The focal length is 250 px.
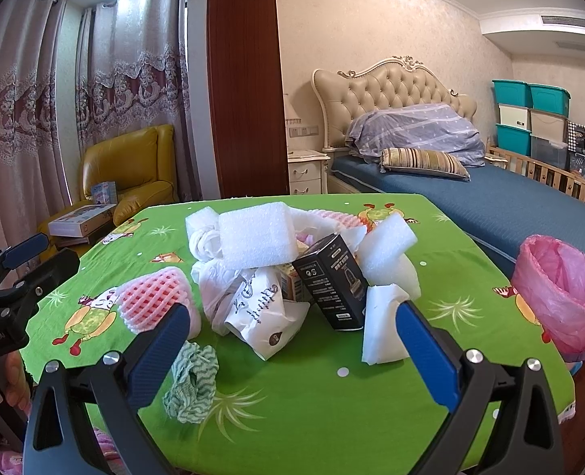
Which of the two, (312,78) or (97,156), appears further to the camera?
(312,78)

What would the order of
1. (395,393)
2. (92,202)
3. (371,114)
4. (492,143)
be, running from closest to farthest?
1. (395,393)
2. (92,202)
3. (371,114)
4. (492,143)

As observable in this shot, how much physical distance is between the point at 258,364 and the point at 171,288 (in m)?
0.105

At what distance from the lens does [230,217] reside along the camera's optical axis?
224 millimetres

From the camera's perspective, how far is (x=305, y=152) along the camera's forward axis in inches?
76.57

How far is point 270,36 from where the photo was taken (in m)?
0.703

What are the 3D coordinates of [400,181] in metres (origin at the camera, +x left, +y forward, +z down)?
(-0.587, 1.237, -0.304)

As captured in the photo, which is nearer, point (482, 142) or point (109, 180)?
point (109, 180)

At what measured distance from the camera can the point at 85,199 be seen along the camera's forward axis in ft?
4.662

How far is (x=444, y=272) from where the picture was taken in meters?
0.300

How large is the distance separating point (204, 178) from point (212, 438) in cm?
171.6

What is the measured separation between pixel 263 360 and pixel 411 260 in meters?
0.249

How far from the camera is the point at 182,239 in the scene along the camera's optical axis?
1.488 ft

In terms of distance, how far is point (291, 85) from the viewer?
1.827m

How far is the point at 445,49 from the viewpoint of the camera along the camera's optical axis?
1857mm

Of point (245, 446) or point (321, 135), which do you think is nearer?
point (245, 446)

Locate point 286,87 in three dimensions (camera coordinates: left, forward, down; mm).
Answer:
(53, 1825, -1264)

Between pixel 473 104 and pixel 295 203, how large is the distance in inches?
119.27

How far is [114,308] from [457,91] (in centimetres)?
339.5

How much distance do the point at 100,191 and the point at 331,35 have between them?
225.6 centimetres

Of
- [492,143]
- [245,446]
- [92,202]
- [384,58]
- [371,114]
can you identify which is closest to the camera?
[245,446]

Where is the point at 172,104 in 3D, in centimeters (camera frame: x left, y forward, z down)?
(91.8, 155.0, -101.9)

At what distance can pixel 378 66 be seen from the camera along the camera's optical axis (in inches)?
72.16
